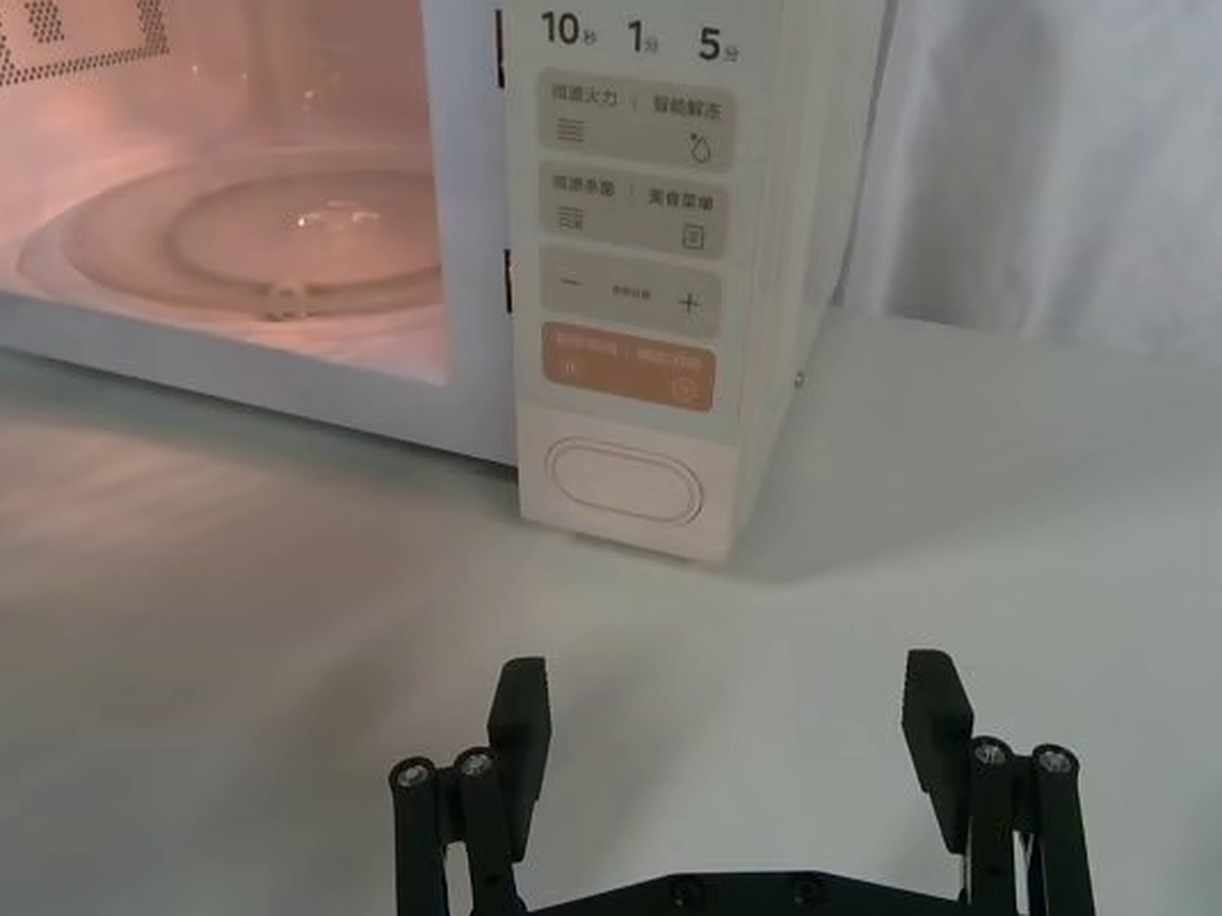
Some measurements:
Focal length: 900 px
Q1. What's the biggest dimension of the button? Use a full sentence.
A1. The span of the button along its longest direction is 57 mm.

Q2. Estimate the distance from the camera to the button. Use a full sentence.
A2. The range from the camera to the button is 317 mm.

